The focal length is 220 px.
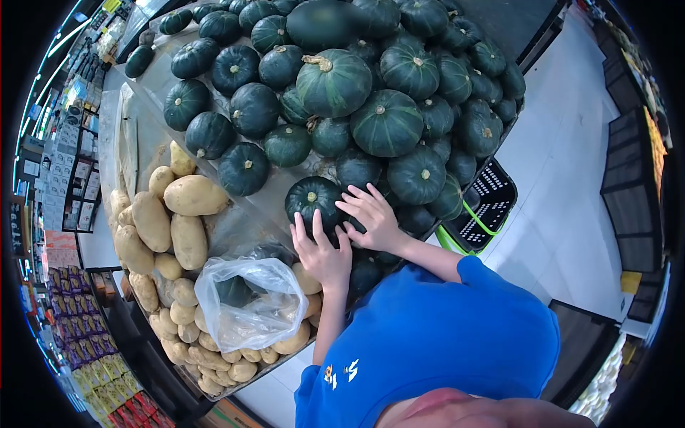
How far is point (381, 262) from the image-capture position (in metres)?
0.45

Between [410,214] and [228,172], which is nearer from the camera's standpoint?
[228,172]

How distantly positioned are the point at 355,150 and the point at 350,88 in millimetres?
134

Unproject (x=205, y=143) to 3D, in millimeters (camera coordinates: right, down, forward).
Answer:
(-228, -100, 295)

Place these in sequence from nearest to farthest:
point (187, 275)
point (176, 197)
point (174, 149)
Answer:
1. point (176, 197)
2. point (174, 149)
3. point (187, 275)

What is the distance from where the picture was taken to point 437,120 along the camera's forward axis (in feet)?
1.10

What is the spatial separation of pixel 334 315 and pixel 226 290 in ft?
0.69

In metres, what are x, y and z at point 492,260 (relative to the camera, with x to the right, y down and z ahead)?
(1.085, 0.405, 1.304)

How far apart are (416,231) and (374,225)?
156mm

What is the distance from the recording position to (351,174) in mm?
369

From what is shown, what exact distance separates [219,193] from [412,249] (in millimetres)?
372

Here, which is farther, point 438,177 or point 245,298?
point 245,298

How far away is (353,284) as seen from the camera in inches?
16.01

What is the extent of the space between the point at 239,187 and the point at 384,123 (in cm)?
24.4

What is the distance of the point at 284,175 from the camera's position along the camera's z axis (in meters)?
0.42

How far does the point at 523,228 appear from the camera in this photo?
1.35 m

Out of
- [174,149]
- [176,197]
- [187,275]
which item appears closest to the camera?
[176,197]

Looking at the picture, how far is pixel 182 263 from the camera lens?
1.142 ft

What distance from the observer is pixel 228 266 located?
0.28 metres

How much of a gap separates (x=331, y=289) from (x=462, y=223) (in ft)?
3.83

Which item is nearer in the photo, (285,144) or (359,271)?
(285,144)

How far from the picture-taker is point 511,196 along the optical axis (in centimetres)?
99.6

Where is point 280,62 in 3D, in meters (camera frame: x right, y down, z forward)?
(-0.105, -0.233, 0.290)
